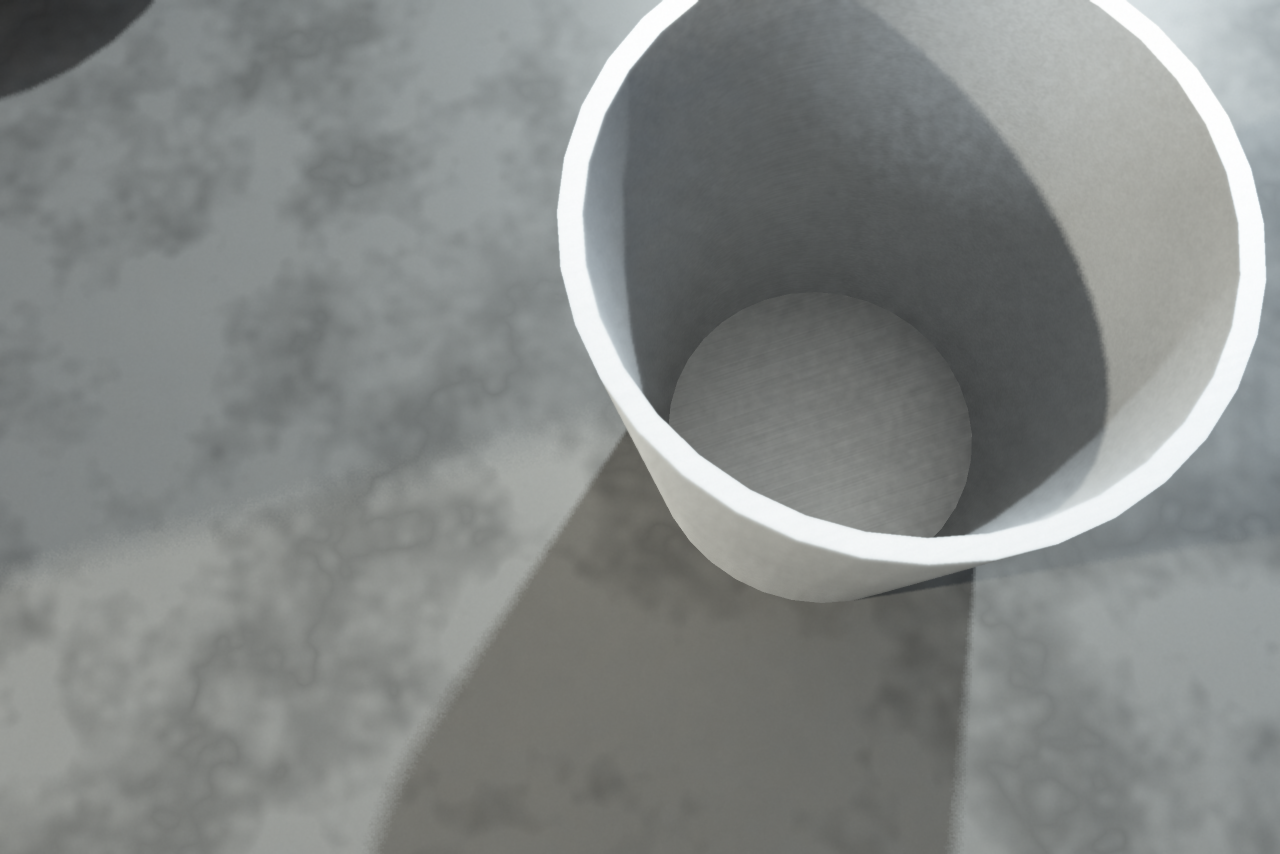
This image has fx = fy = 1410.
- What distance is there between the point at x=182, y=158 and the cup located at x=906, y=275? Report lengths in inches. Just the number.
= 5.5
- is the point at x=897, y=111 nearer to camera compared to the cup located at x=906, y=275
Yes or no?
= Yes.
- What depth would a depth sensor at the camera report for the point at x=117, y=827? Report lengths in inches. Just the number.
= 9.2
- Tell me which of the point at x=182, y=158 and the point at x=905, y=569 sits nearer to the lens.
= point at x=905, y=569
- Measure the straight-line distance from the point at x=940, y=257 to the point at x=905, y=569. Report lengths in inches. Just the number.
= 3.4
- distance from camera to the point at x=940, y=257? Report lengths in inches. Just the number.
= 9.4
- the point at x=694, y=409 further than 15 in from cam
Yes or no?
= No.
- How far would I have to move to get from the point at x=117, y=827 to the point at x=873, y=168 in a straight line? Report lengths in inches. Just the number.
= 6.5
